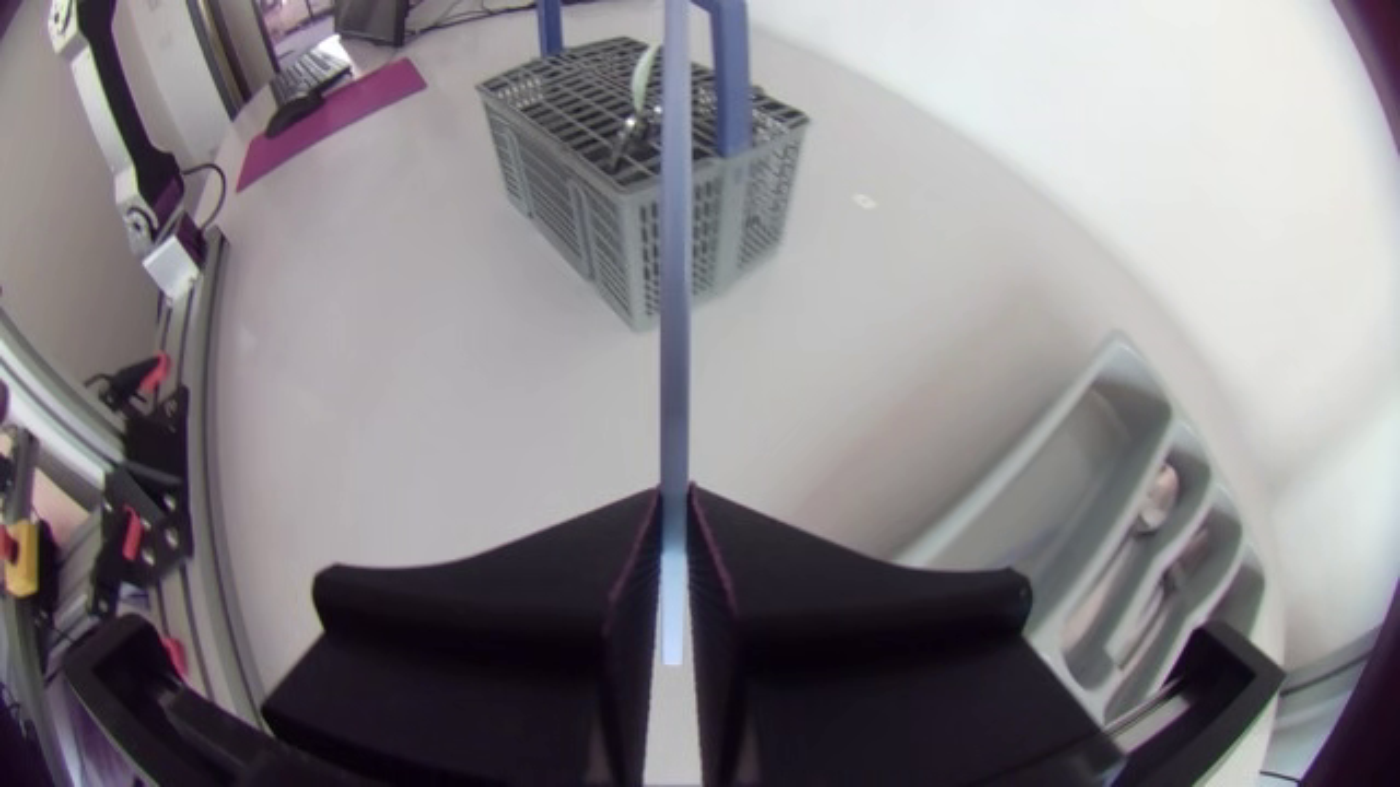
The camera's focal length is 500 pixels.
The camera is 27 cm above the table.
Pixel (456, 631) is 22 cm above the table.
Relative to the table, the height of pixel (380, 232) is 0 cm.
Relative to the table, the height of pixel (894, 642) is 22 cm.
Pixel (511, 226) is 0 cm above the table.
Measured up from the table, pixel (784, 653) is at 22 cm.
